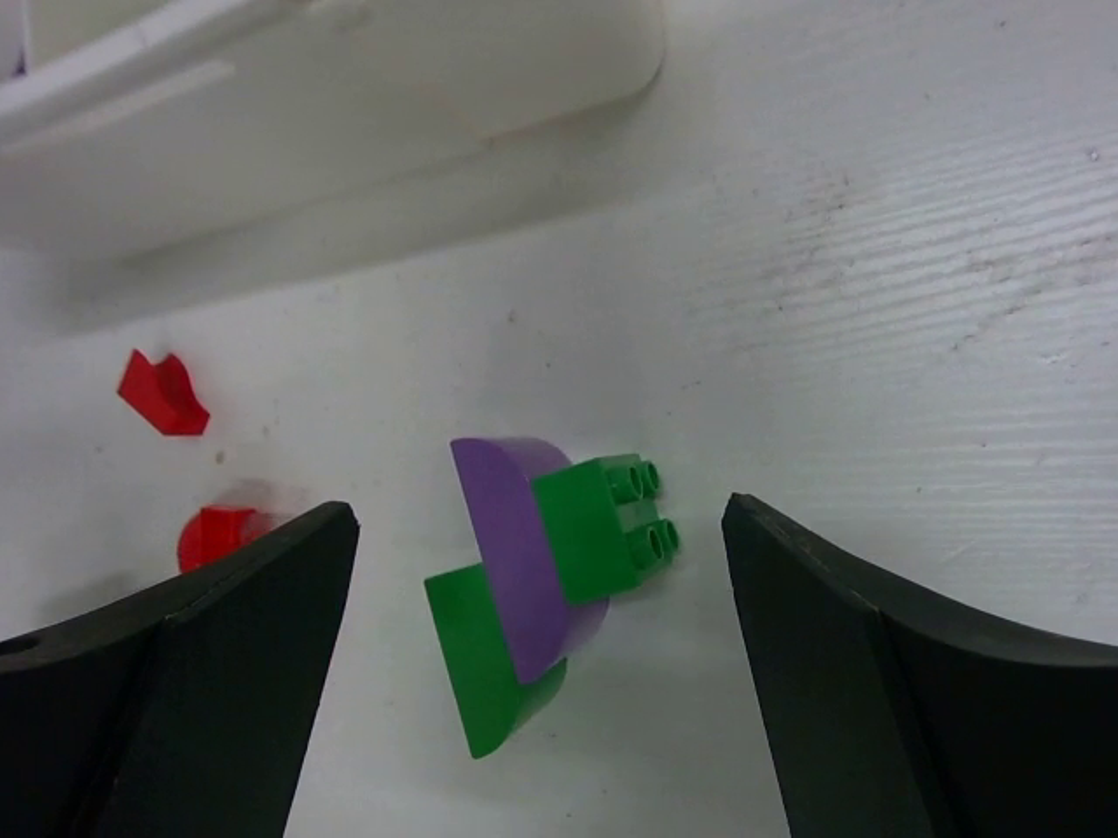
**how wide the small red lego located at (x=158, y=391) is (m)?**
0.02 m

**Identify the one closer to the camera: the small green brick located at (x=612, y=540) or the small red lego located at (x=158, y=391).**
the small green brick

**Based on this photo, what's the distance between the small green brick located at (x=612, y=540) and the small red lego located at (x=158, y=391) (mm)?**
183 mm

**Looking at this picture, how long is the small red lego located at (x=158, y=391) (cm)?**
4 cm

